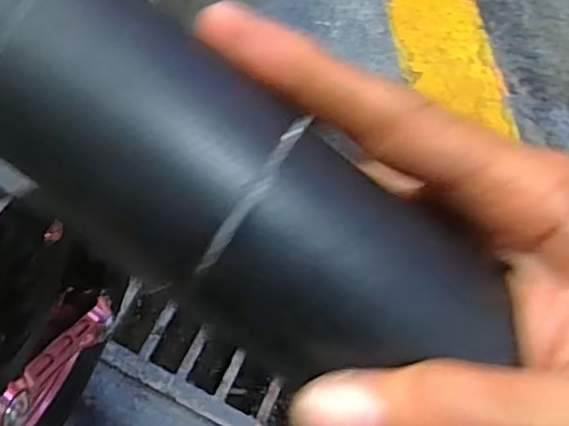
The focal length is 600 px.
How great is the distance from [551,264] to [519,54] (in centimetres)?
96.5

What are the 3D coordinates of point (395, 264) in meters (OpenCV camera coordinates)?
(0.026, 0.013, 0.157)

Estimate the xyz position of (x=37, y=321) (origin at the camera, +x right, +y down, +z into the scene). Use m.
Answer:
(-0.149, 0.065, 0.342)

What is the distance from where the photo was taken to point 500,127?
946mm

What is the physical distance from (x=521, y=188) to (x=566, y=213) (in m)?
0.011

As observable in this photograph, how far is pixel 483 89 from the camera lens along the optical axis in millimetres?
974

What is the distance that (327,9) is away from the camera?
1019 mm

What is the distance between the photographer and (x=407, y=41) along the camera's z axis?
101.6 cm

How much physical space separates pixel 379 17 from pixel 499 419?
0.986 metres

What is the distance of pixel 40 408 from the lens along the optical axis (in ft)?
1.810

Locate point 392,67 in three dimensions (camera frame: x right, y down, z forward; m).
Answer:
(0.160, -0.228, 0.979)

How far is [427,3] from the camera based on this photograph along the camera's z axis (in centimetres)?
105.6

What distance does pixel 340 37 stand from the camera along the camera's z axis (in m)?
0.996

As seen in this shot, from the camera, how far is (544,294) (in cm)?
15.2

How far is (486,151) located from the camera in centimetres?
15.1
